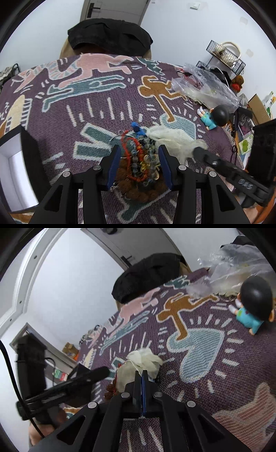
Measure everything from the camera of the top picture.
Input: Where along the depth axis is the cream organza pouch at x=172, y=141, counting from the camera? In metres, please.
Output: 0.148 metres
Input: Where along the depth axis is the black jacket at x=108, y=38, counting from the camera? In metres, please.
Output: 0.412 metres
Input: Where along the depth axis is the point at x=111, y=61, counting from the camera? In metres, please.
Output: 0.325 metres
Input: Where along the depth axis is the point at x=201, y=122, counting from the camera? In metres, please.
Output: 0.285 metres
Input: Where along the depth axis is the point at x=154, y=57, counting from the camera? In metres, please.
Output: 1.123 metres
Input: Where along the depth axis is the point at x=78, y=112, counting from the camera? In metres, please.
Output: 0.188 metres
